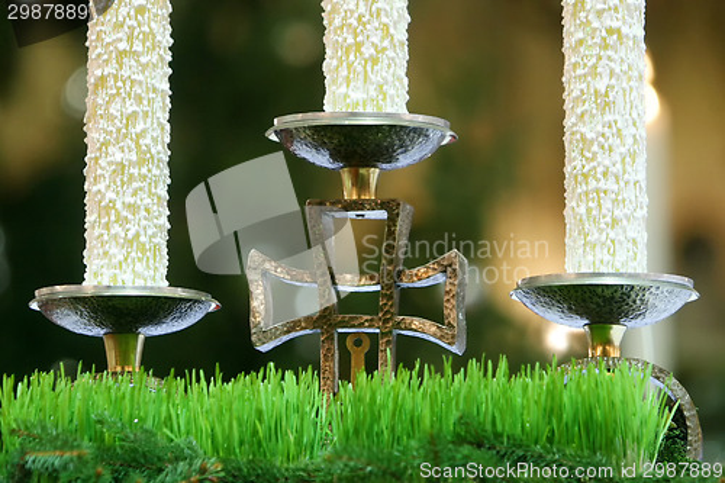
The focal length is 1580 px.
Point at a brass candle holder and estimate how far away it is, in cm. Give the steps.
Position in the image: (360, 202)
Endpoints: (334, 390), (363, 115)
Size in pixels = sqrt((363 - 334)^2 + (390 - 115)^2) = 277 px
Physical size: about 17.0 cm
Depth = focal length * physical size / size in pixels = 1580 * 17.0 / 277 = 97.0 cm
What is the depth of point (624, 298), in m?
0.96
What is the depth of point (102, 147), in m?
1.02
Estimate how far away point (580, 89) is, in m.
0.99
